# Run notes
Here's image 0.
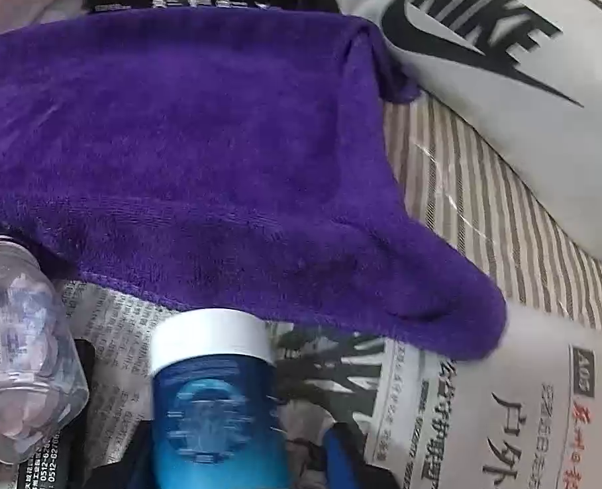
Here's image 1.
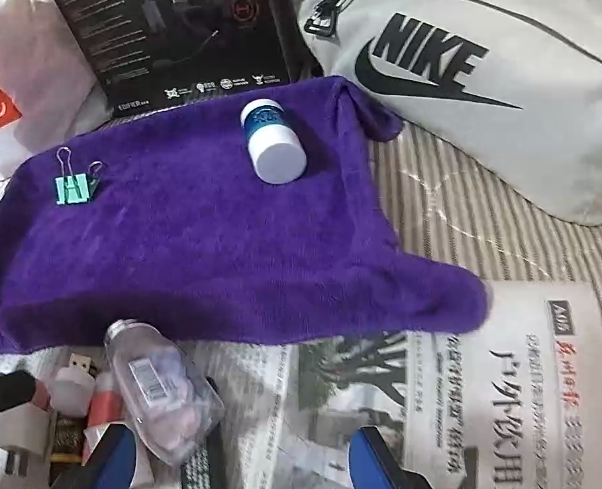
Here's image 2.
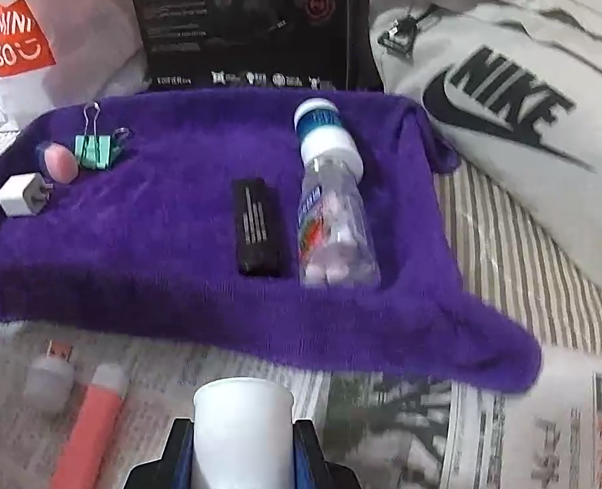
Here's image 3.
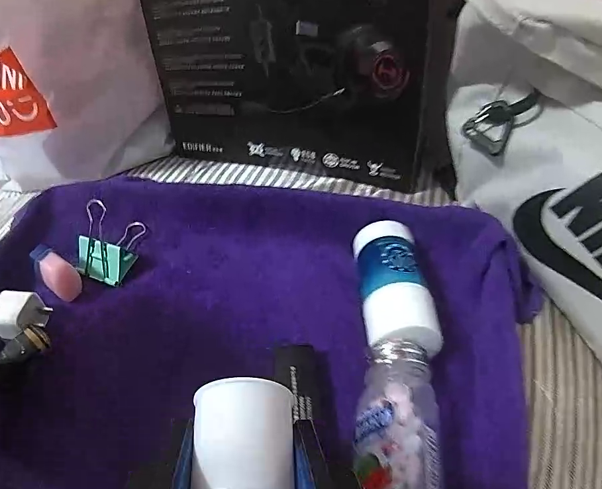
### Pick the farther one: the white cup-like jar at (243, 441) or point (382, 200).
Point (382, 200).

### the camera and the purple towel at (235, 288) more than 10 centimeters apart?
Yes.

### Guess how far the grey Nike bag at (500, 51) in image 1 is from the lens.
Approximately 21.0 centimeters.

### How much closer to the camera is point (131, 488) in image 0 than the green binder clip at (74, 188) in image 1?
25.6 centimeters.

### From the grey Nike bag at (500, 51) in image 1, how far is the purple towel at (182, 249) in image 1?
Approximately 24.5 centimeters.

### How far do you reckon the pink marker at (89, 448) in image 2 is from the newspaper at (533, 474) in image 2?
Approximately 19.4 centimeters.

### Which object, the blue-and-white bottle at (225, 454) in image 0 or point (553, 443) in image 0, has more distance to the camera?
Point (553, 443) in image 0.

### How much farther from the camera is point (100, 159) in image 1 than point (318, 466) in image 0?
24.8 centimeters.

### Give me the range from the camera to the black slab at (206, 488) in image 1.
Approximately 15.3 centimeters.

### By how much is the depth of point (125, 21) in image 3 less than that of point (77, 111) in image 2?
5.2 centimeters.

